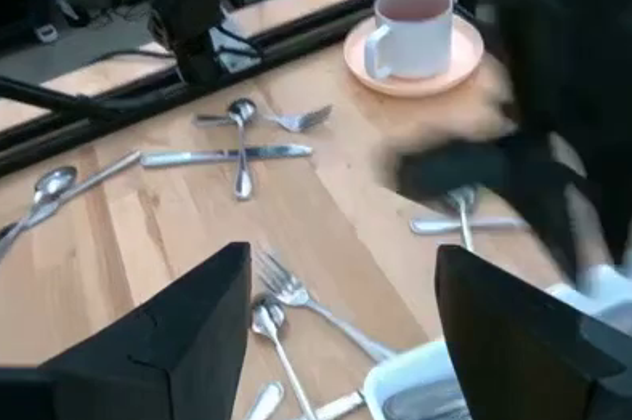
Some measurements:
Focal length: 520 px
In this image, how far are the gripper's fingertips from the silver fork located at (284, 286)?

409 millimeters

